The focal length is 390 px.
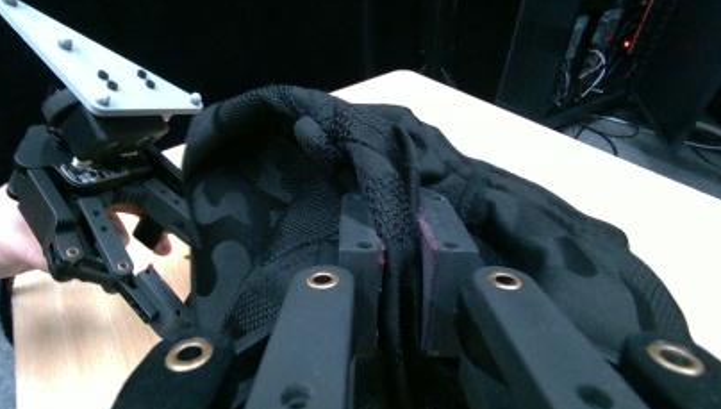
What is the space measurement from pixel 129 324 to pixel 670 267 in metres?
0.46

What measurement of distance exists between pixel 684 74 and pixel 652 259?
4.749 feet

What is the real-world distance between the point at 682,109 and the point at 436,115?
1250mm

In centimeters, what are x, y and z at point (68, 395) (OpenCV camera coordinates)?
(-20.8, 13.6, 27.1)

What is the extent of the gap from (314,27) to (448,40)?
1.765ft

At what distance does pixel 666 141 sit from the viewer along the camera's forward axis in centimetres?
137.1

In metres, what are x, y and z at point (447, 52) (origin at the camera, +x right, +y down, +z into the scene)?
(0.320, -0.562, 1.438)

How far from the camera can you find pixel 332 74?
4.108 ft

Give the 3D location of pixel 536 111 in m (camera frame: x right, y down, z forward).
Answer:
(0.711, -0.376, 1.568)

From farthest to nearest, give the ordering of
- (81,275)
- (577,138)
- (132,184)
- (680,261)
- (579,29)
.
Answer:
(577,138) → (579,29) → (680,261) → (132,184) → (81,275)

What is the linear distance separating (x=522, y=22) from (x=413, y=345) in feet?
5.25

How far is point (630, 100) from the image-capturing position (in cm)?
182.3

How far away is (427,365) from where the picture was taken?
8.6cm

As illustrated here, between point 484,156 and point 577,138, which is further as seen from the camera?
point 577,138

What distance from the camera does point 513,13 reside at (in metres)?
1.35

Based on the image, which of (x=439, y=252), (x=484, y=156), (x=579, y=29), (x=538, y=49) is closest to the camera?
(x=439, y=252)

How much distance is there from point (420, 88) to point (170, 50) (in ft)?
2.10

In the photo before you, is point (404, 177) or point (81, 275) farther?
point (81, 275)

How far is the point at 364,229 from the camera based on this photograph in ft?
0.29

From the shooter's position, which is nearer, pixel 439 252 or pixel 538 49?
pixel 439 252

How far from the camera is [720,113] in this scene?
1.58 meters

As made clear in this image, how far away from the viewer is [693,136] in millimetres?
1601

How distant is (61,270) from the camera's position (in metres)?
0.19
